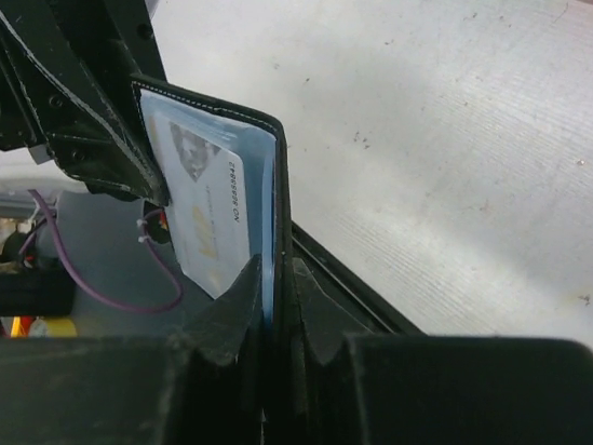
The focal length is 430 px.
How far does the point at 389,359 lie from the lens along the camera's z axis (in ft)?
0.107

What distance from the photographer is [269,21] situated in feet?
1.710

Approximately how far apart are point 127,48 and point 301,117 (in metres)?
0.303

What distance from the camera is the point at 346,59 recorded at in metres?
0.458

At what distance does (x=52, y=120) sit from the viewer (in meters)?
0.203

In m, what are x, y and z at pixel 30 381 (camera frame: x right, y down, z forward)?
(-0.019, 0.012, 0.031)

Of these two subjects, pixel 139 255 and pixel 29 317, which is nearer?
pixel 139 255

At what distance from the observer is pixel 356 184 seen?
44.4 cm

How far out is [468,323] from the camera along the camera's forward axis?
0.377 metres

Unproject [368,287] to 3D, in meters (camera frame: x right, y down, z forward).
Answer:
(0.072, 0.065, 0.432)

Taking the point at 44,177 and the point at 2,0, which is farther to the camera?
the point at 44,177

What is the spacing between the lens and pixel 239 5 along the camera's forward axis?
0.551 m

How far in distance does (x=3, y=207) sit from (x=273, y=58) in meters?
0.569

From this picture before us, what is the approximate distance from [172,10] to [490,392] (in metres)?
0.716

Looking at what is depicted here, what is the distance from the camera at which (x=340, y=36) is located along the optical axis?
0.463 meters

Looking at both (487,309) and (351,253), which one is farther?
(351,253)

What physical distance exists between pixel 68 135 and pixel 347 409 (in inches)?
8.34

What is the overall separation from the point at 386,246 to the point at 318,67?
0.710 feet

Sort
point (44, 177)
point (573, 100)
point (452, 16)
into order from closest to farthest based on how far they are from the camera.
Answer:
point (573, 100) < point (452, 16) < point (44, 177)

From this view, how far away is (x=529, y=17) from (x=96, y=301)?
690 millimetres

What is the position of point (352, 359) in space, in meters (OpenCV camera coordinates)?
(0.005, 0.012, 0.037)

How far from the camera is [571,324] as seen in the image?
1.097ft

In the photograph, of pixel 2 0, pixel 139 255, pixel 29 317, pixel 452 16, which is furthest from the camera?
pixel 29 317
